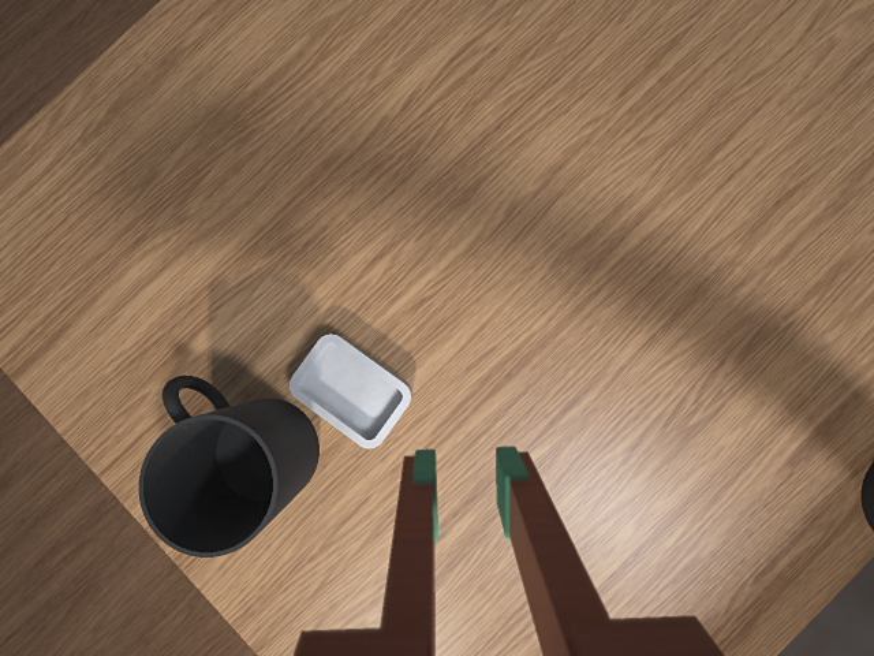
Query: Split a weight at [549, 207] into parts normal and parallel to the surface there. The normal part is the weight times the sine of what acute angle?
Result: 90 degrees
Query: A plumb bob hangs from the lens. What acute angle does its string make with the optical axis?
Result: 3 degrees
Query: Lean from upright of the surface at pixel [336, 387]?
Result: 90 degrees
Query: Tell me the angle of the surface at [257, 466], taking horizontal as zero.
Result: 0 degrees
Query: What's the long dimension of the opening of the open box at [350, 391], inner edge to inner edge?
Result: 3 inches
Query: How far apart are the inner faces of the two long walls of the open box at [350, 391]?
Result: 2 inches
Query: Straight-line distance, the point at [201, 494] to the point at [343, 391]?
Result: 5 inches
